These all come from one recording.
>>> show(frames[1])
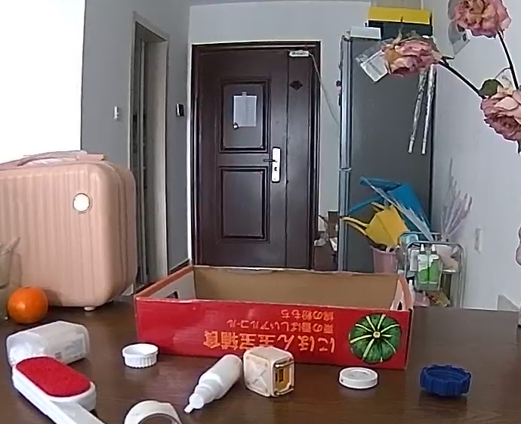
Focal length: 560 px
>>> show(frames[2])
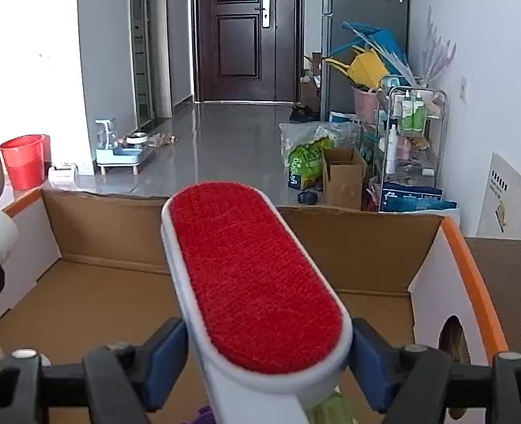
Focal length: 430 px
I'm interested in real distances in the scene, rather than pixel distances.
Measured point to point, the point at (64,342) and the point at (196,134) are 11 feet apart.
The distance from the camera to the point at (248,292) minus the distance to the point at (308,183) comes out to -7 feet.
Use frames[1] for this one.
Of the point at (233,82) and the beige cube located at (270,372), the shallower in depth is the beige cube located at (270,372).
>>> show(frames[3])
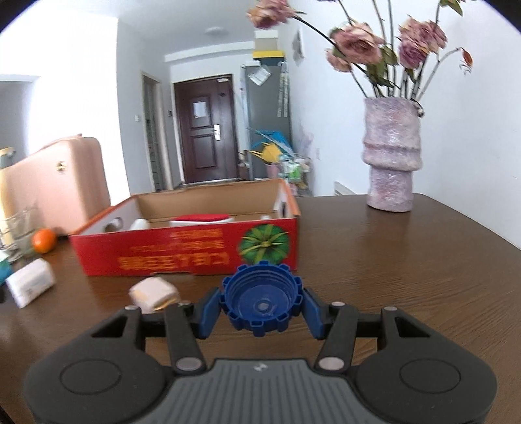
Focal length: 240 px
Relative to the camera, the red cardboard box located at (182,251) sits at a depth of 1 foot.
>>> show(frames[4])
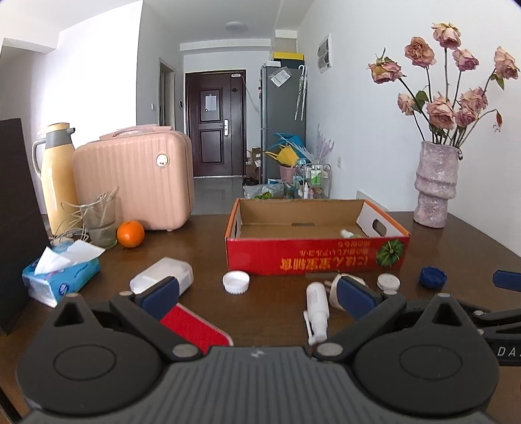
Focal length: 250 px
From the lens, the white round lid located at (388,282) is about 1 foot away.
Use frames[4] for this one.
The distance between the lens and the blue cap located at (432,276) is 1 foot.
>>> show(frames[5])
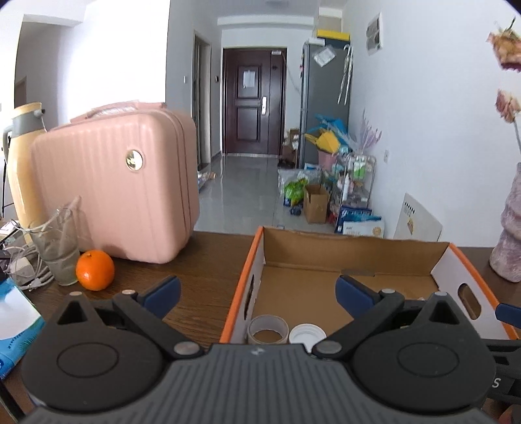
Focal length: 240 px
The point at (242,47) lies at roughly 12 feet from the camera.
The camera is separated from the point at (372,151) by 6 feet.
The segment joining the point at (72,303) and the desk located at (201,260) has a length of 1 foot.
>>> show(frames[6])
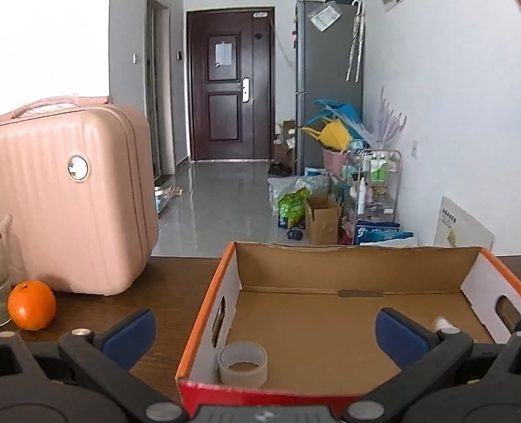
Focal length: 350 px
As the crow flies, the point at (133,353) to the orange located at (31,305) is 1 foot.
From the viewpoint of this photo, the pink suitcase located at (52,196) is 1 foot away.
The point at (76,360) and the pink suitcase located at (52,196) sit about 1 foot from each other.
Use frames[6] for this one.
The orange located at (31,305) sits 1 foot from the camera.
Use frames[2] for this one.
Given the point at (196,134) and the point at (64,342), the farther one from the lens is the point at (196,134).
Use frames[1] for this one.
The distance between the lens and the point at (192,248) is 17 feet.
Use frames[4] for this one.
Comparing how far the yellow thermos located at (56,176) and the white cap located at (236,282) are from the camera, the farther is the yellow thermos.
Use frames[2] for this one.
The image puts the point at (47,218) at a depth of 1 foot.
